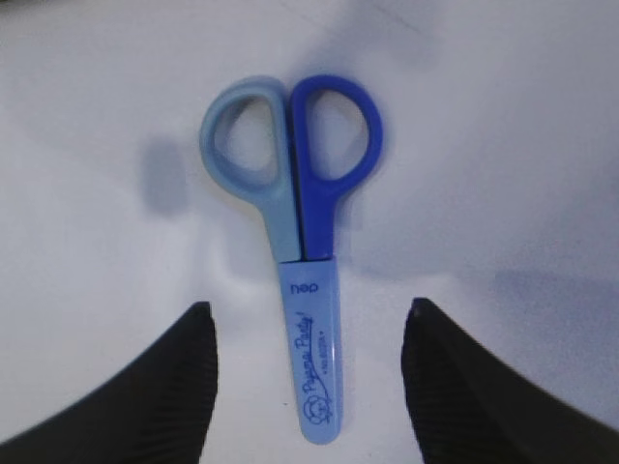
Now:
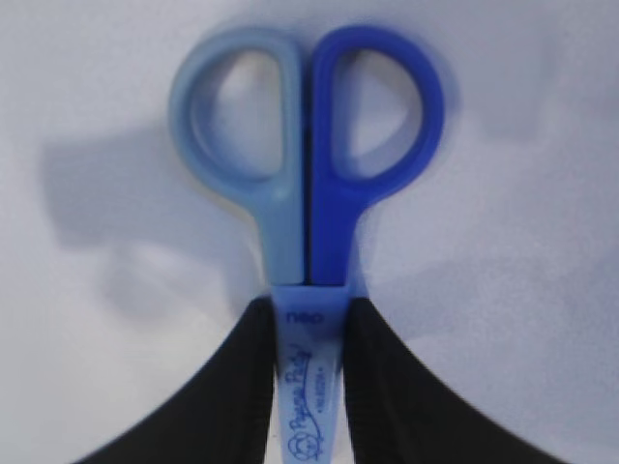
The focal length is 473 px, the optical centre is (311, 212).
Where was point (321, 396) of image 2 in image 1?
[325, 358]
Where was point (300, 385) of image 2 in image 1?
[307, 349]
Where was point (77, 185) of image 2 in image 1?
[160, 185]
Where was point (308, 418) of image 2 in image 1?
[316, 380]
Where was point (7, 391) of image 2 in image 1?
[68, 361]
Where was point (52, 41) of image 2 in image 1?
[161, 85]
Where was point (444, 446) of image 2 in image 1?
on the gripper
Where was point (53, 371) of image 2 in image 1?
[111, 342]
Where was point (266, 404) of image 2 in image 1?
on the gripper
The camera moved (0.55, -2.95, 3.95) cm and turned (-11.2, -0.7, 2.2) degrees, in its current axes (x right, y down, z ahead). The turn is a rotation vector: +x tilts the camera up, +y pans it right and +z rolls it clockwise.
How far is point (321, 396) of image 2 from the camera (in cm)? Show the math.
Same point in image 1: (325, 358)
Lens distortion: small
With the camera's turn undone = (325, 358) rotated by (11.2, 0.7, -2.2) degrees = (334, 261)
Parallax in y = 261 − 396 = -135 px
Pixels from centre = 261 − 212 = 49 px
Depth = (focal length × move down − pixels from centre × move ahead) ÷ parallax = (473 × (-2.95) − 49 × 3.95) ÷ (-135) = (-1395.35 − 193.55) ÷ (-135) = -1588.9 ÷ (-135) = 11.8 cm
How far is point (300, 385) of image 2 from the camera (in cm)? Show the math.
Same point in image 1: (307, 349)
Lens distortion: small
With the camera's turn undone = (307, 349) rotated by (11.2, 0.7, -2.2) degrees = (316, 253)
Parallax in y = 253 − 385 = -132 px
Pixels from centre = 253 − 212 = 41 px
Depth = (focal length × move down − pixels from centre × move ahead) ÷ parallax = (473 × (-2.95) − 41 × 3.95) ÷ (-132) = (-1395.35 − 161.95) ÷ (-132) = -1557.3 ÷ (-132) = 11.8 cm
